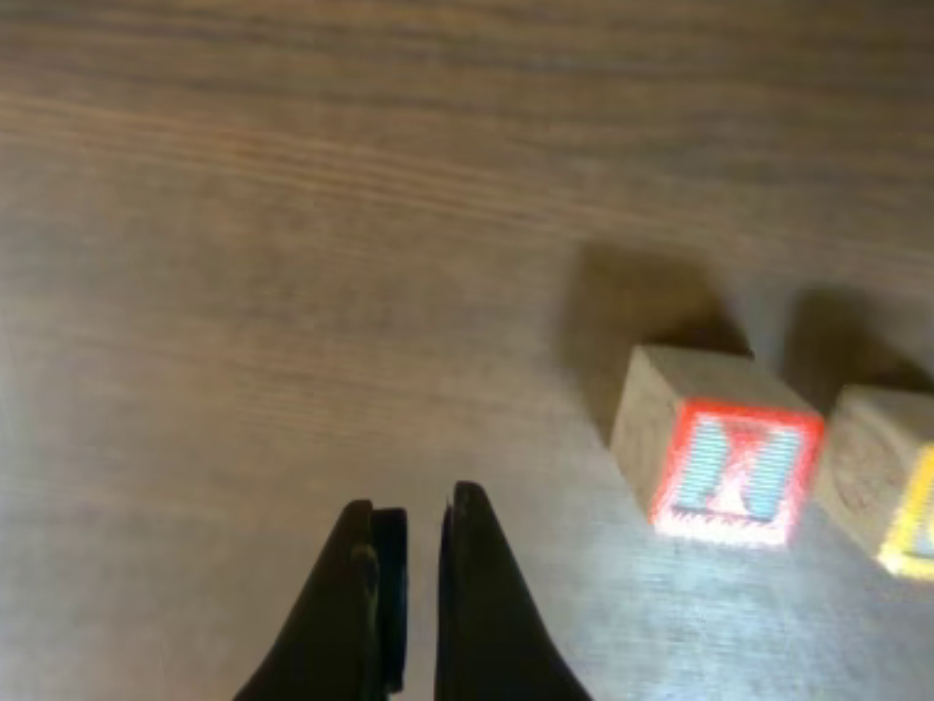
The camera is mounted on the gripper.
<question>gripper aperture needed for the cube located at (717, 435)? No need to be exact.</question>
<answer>My estimate is 40 mm.</answer>
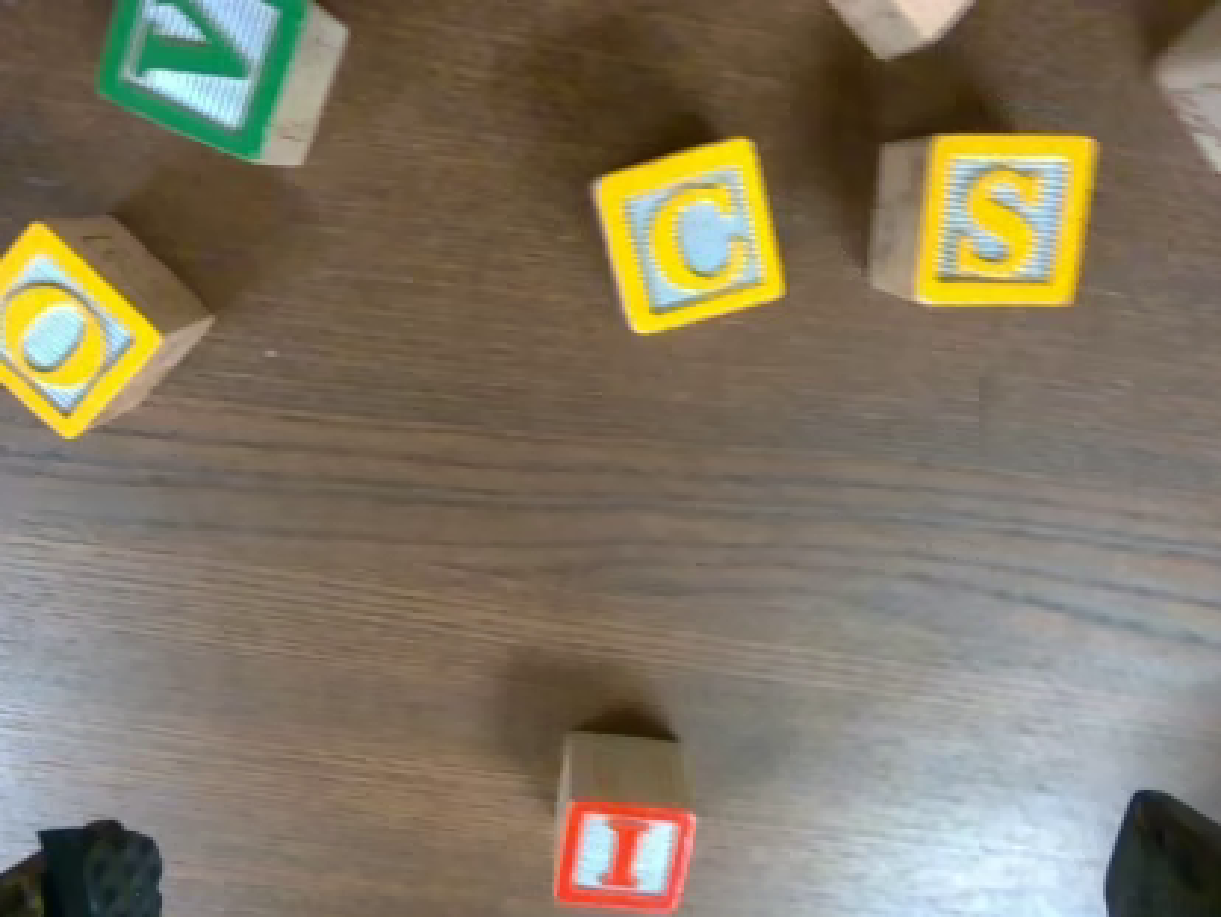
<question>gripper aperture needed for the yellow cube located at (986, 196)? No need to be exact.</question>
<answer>My estimate is 41 mm.</answer>
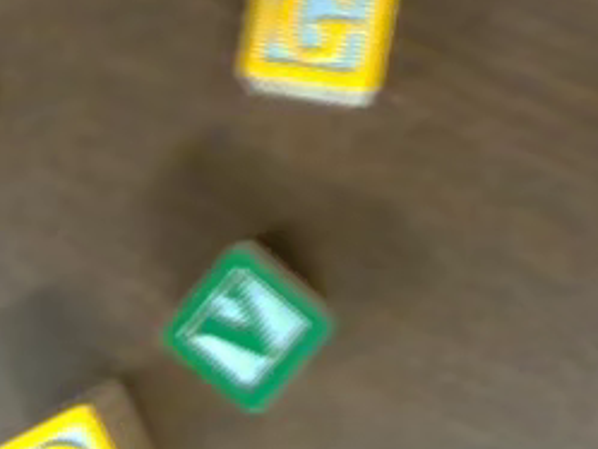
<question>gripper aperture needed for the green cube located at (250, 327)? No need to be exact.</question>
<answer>My estimate is 32 mm.</answer>
